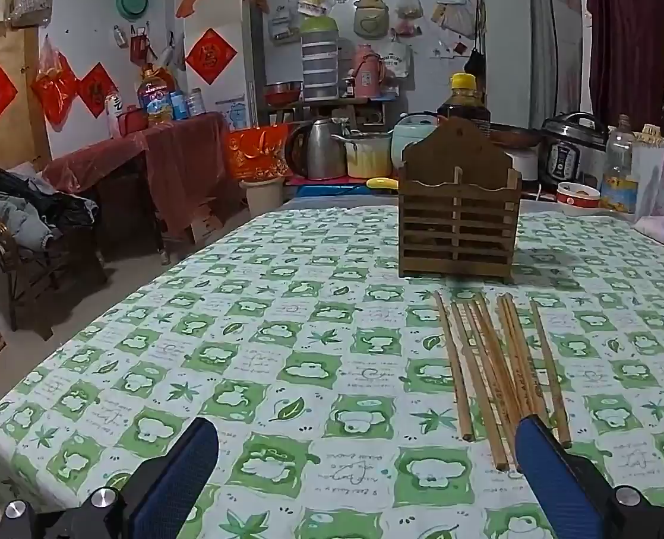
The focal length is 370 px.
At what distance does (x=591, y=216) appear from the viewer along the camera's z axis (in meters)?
0.715

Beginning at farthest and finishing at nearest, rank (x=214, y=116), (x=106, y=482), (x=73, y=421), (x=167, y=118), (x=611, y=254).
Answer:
(x=214, y=116) > (x=167, y=118) > (x=611, y=254) > (x=73, y=421) > (x=106, y=482)

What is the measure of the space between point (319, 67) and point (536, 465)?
2477 mm

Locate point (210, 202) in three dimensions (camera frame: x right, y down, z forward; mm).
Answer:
(-763, -431, 2190)

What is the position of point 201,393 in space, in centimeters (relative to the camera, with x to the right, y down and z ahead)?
(-10.0, 9.0, 25.2)

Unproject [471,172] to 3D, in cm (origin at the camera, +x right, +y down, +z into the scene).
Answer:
(17.7, -13.0, 43.8)

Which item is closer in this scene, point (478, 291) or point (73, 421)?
point (73, 421)

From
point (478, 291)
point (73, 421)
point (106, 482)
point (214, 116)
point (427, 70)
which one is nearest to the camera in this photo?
point (106, 482)

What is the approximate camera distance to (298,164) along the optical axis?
127.0cm

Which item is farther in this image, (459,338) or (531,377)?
(459,338)

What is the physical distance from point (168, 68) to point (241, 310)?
309.4cm

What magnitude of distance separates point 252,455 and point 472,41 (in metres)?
2.757

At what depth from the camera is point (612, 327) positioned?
11.78 inches

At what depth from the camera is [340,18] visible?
2215mm

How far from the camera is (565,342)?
0.287 meters

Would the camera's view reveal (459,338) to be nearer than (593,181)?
Yes

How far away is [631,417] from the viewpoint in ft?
0.604

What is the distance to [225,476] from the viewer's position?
0.181m

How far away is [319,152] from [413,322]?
3.284ft

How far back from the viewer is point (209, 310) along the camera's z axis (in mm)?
384

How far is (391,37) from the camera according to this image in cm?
221.6

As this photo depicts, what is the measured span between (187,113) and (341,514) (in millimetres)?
2214

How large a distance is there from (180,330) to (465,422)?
27.8 cm
